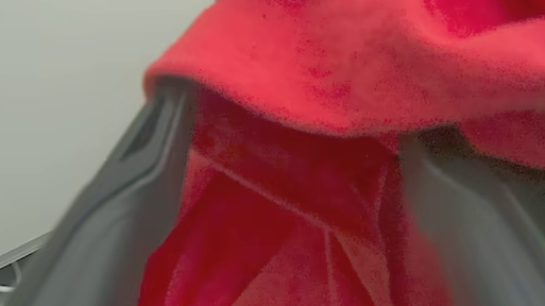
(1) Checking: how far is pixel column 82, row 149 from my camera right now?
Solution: approximately 68.2 centimeters
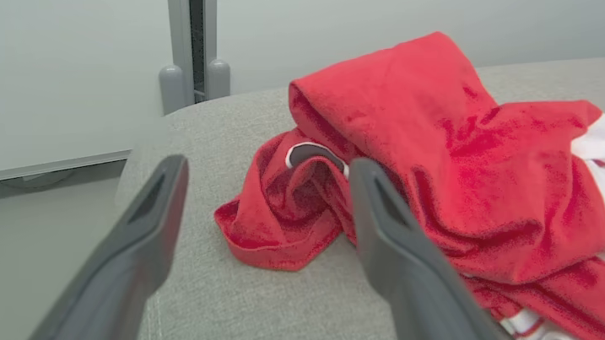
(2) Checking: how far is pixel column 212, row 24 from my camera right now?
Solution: approximately 62.6 centimeters
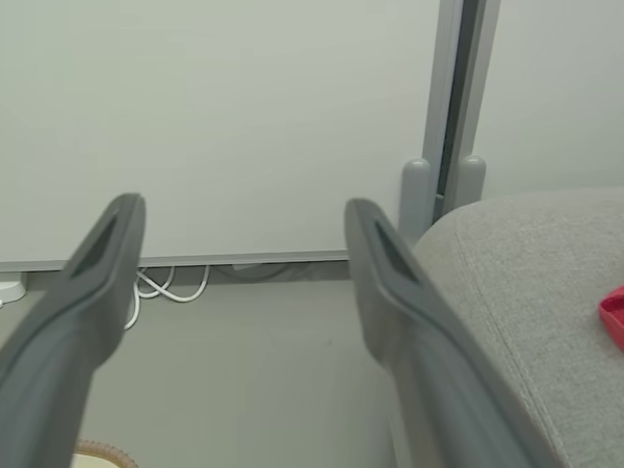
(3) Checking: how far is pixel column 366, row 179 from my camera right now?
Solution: approximately 76.7 centimeters
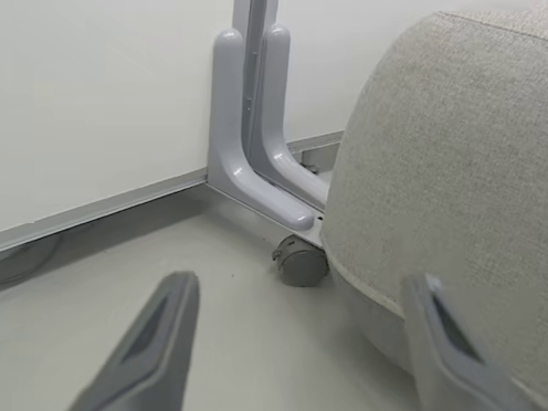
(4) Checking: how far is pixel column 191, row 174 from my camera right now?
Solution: approximately 66.2 centimeters
